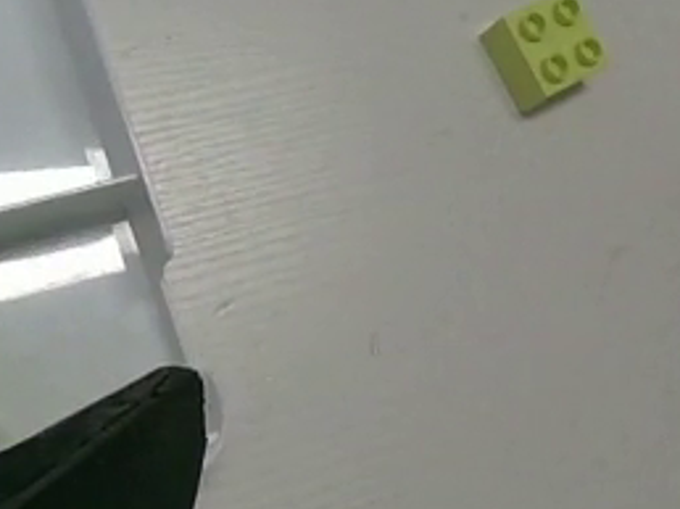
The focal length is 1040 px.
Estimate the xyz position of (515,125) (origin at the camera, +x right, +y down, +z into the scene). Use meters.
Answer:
(0.063, -0.046, 0.366)

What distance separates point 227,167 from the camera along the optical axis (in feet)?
1.08

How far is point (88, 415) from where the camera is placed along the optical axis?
128 millimetres

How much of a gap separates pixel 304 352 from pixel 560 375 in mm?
92

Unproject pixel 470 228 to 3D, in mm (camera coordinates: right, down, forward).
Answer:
(45, -9, 353)

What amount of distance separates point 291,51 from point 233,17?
0.02 metres

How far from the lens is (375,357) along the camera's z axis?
1.096ft

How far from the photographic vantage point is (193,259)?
0.32 m

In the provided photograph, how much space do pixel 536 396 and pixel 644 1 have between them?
0.536ft

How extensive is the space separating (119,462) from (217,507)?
0.19 metres

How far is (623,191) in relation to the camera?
376mm

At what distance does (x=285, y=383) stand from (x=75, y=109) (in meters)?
0.10

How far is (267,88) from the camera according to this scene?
0.34m

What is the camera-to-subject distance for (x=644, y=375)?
364 millimetres

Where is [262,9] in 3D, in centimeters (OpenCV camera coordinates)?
(-2.4, -7.9, 34.4)

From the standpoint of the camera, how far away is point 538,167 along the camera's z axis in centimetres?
36.6

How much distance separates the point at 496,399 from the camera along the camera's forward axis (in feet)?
1.13

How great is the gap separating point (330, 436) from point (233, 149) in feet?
0.31
